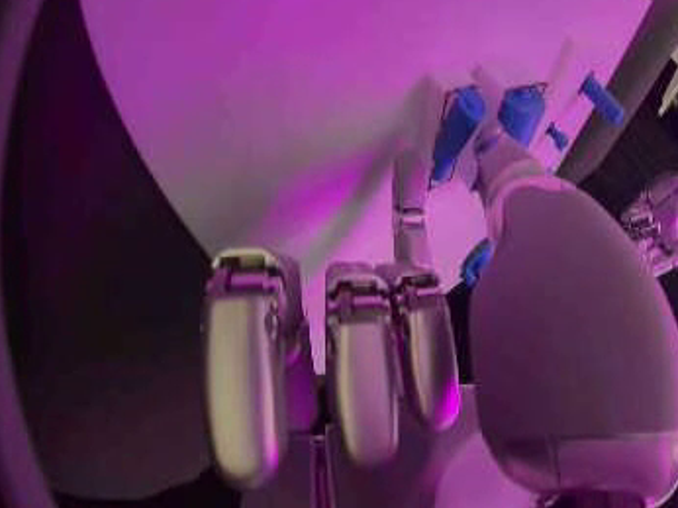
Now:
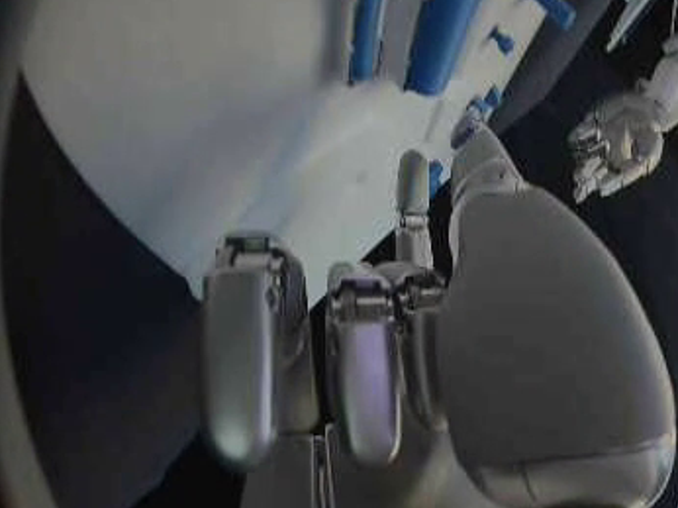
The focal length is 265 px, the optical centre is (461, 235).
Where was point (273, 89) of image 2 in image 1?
[366, 190]
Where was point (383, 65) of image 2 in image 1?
[455, 172]
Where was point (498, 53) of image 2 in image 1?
[553, 149]
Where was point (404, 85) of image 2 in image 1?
[472, 186]
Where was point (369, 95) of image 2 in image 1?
[441, 191]
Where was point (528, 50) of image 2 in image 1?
[579, 134]
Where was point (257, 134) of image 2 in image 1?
[349, 223]
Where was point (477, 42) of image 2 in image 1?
[534, 141]
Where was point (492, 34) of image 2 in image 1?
[548, 131]
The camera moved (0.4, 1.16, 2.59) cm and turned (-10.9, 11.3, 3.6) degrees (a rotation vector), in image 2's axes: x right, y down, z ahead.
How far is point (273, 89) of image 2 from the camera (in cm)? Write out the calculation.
Same point in image 1: (366, 190)
Lens distortion: too large to triangulate
Depth ≈ 9.2 cm
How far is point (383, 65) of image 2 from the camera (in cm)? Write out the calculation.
Same point in image 1: (455, 172)
Lens distortion: too large to triangulate
Depth ≈ 12.6 cm
